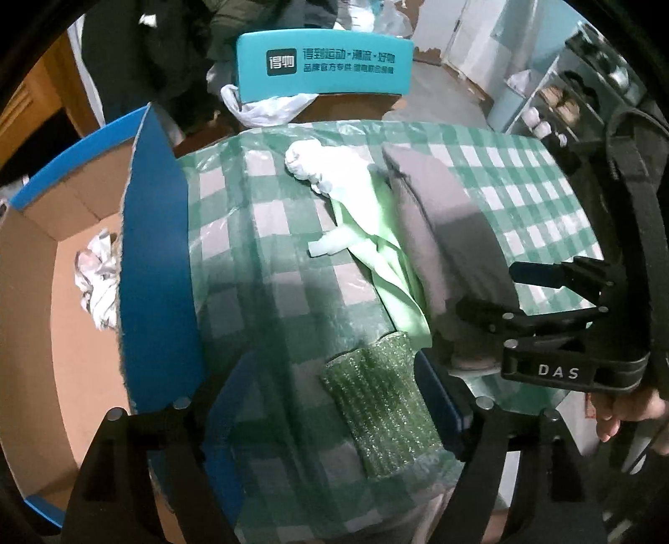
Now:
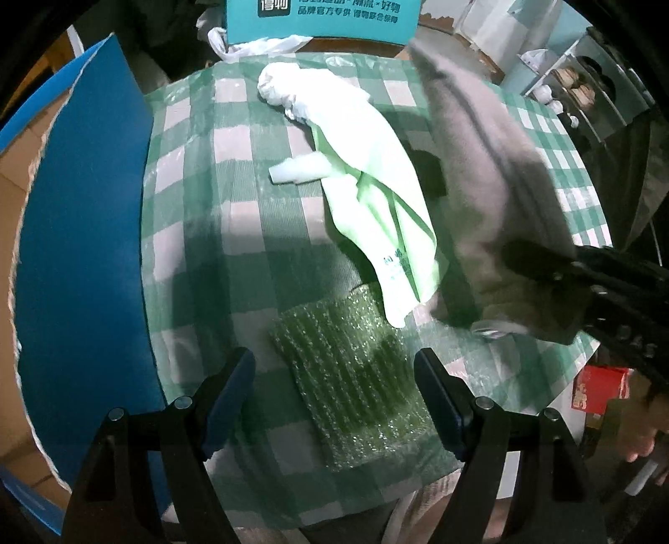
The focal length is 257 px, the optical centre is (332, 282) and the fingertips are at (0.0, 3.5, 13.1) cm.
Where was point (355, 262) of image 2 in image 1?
[380, 316]
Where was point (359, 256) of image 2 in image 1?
[383, 310]
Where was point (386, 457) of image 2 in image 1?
[414, 467]
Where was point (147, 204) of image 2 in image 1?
[196, 269]
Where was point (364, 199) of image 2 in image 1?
[383, 262]
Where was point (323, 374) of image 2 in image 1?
[363, 405]
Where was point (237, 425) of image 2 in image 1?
[293, 450]
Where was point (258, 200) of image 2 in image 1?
[299, 270]
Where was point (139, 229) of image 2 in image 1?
[191, 290]
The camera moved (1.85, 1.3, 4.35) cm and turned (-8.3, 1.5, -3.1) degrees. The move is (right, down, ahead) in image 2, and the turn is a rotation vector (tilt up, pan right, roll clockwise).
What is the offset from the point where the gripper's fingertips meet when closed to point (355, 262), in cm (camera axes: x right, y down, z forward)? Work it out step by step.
In image 1: (380, 316)
Lens distortion: small
With the camera's turn undone = (380, 316) rotated by (8.3, -1.5, 3.1) degrees = (372, 281)
Disparity in y = 281 - 262 = 19 px
Pixels from centre = 281 - 282 = -1 px
Depth = (focal length × move down - pixels from centre × move ahead) / disparity = (257 × 1.3 - (-1) × 4.35) / 19 = (334.1 - (-4.35)) / 19 = 338.45 / 19 = 17.8 cm
Right of the camera = (x - centre x) × depth / focal length = (355 - 332) × 17.8 / 257 = 1.6 cm
Down from the camera = (y - centre y) × depth / focal length = (262 - 282) × 17.8 / 257 = -1.4 cm
From the fingertips = (right, down, depth) - fingertips = (1.6, -1.4, 17.8) - (0.0, 3.5, 13.1) = (1.6, -4.9, 4.7) cm
Between the fingers? no
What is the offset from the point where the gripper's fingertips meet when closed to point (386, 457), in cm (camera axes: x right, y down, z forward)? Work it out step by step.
In image 1: (414, 467)
Lens distortion: too large to triangulate
Depth by eye ≈ 13.9 cm
Right of the camera ≈ 3.6 cm
Down from the camera ≈ 11.6 cm
From the fingertips = (right, down, depth) - fingertips = (3.6, 11.6, 13.9) - (0.0, 3.5, 13.1) = (3.6, 8.1, 0.8) cm
Between the fingers? no
